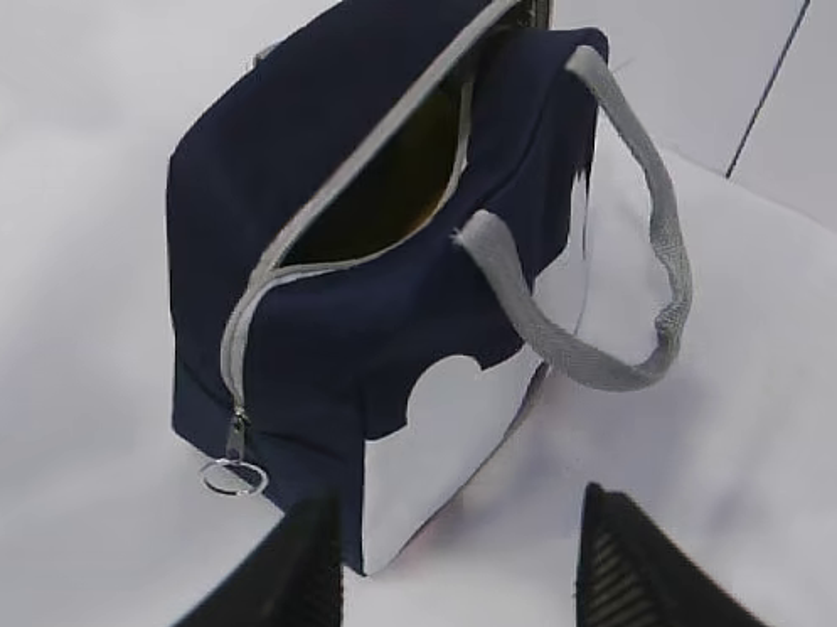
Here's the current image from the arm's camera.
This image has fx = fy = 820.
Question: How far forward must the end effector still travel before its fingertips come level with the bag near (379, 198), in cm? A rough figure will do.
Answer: 26

